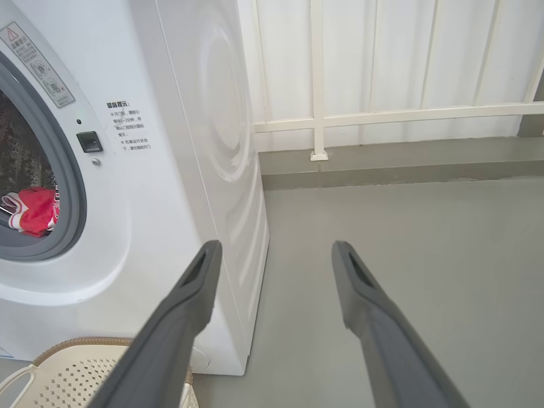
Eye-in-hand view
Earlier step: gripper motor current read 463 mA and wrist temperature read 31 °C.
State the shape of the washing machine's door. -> The washing machine's door is round.
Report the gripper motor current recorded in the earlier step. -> The gripper motor current was 463 mA.
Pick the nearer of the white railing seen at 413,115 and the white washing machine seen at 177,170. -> The white washing machine
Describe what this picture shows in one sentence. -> Two grey gripper fingers reach over a grey floor beside a white front-loading washing machine, with a cream basket below it and a pale railing behind.
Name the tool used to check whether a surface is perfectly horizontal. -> A spirit level
